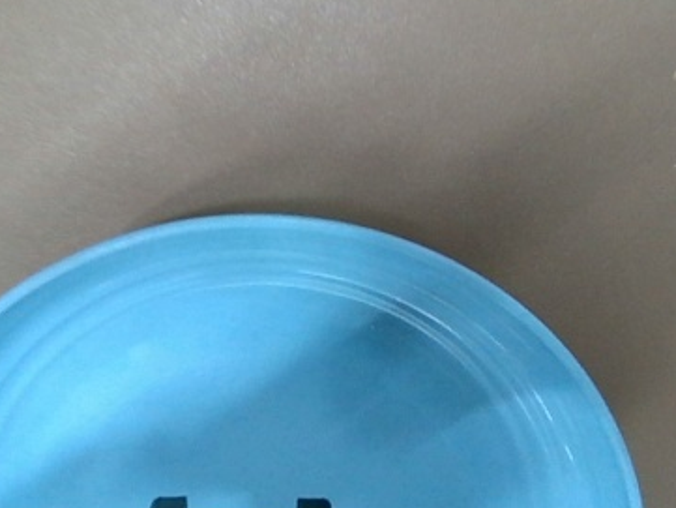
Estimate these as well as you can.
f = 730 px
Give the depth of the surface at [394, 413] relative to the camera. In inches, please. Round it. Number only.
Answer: 8
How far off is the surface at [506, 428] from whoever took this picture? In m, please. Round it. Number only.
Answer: 0.19
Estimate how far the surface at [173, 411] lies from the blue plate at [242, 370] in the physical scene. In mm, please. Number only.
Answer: 21
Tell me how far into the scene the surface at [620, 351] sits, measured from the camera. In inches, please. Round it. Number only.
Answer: 8
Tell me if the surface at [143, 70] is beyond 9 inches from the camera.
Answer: no
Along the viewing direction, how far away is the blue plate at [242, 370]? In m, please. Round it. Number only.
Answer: 0.19
